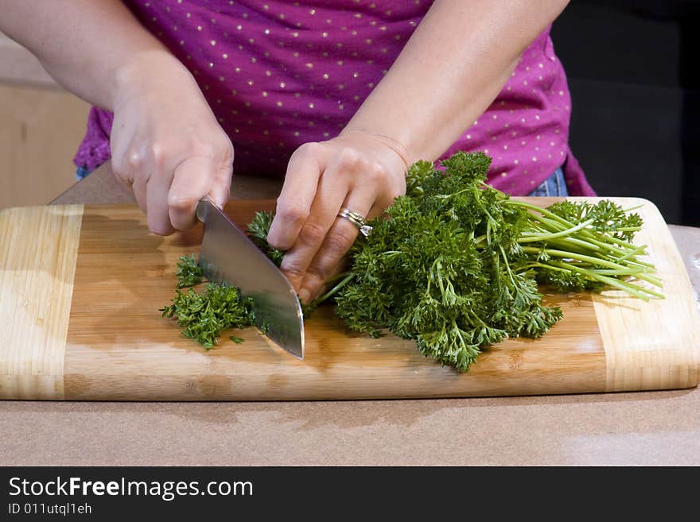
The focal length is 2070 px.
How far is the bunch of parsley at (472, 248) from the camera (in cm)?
136.8
